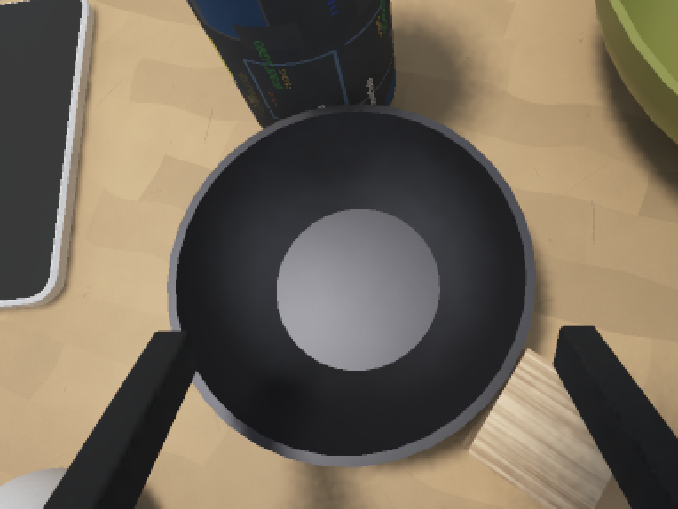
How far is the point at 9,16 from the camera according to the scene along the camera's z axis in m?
0.250

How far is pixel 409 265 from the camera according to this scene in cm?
19.0

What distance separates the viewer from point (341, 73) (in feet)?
0.537

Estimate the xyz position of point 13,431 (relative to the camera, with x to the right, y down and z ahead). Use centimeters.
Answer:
(-12.5, 6.8, 20.1)

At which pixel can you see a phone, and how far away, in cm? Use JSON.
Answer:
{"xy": [0, 156], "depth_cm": 22.7}

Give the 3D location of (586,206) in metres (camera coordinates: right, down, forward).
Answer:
(0.098, -0.019, 0.190)

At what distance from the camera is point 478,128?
0.206m

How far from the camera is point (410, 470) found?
6.88 inches

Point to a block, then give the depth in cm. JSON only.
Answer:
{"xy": [540, 442], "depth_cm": 13.9}

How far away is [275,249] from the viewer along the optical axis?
0.198 m

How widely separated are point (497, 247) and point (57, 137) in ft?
0.643

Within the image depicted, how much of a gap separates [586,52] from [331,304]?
0.156 m

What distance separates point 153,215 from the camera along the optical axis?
21.8cm

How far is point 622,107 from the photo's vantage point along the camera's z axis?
0.198 metres

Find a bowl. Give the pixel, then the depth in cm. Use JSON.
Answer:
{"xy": [352, 284], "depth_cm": 19.2}

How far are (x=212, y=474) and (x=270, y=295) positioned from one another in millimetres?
68
